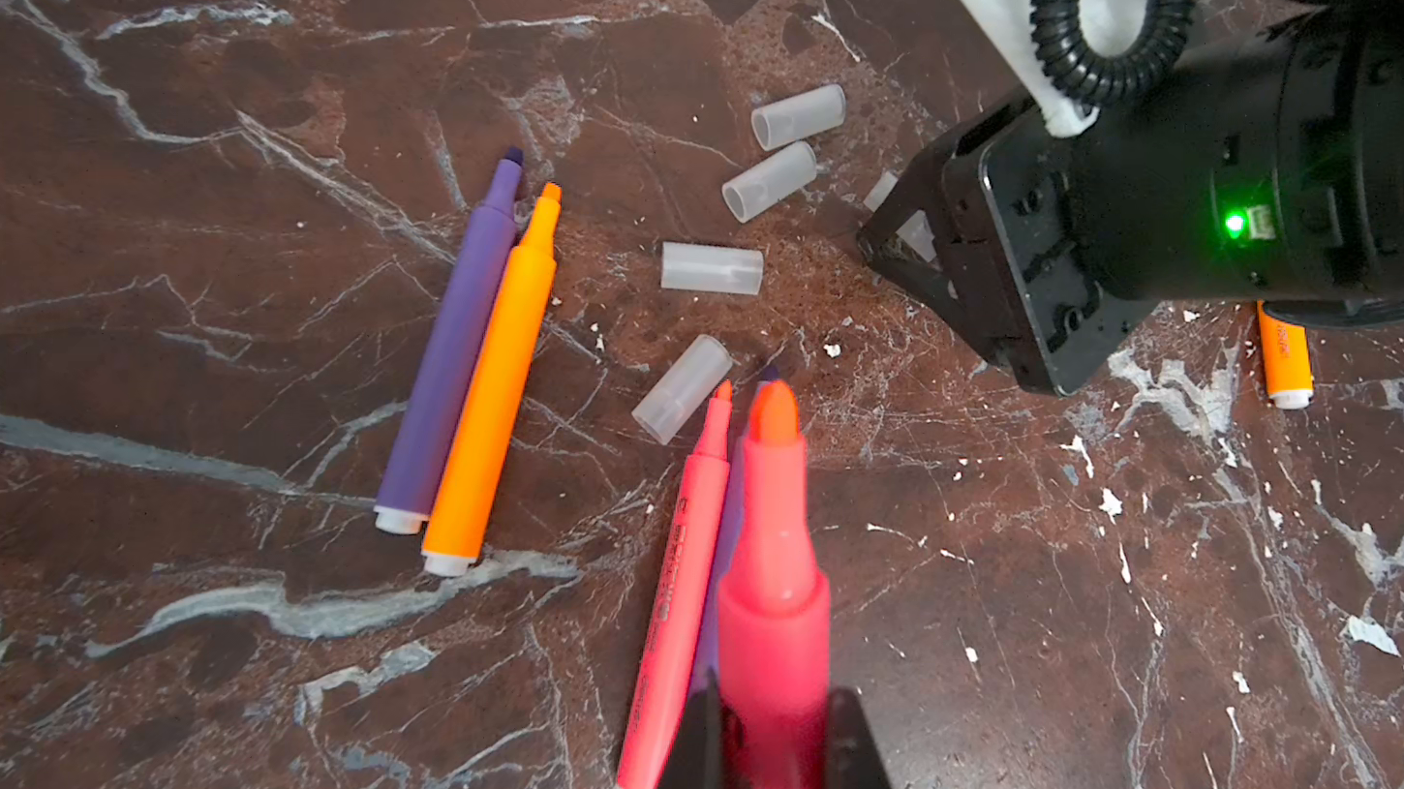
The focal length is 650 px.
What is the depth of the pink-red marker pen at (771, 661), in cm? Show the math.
True size ≈ 1.3 cm
Edges: (720, 661), (829, 661)
Size in pixels = 829 - 720 = 109 px
Distance from the camera = focal length · true size / size in pixels = 650 · 1.3 / 109 = 7.8 cm
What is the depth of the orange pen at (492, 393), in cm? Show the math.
True size ≈ 12.2 cm
Edges: (445, 575), (548, 184)
Size in pixels = √((548 - 445)² + (575 - 184)²) = 404 px
Distance from the camera = focal length · true size / size in pixels = 650 · 12.2 / 404 = 19.6 cm
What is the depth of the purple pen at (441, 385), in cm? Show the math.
True size ≈ 12.3 cm
Edges: (394, 532), (518, 150)
Size in pixels = √((518 - 394)² + (532 - 150)²) = 402 px
Distance from the camera = focal length · true size / size in pixels = 650 · 12.3 / 402 = 19.9 cm
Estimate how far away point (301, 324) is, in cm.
20.7
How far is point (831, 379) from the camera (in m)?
0.246
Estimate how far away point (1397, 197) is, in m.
0.113
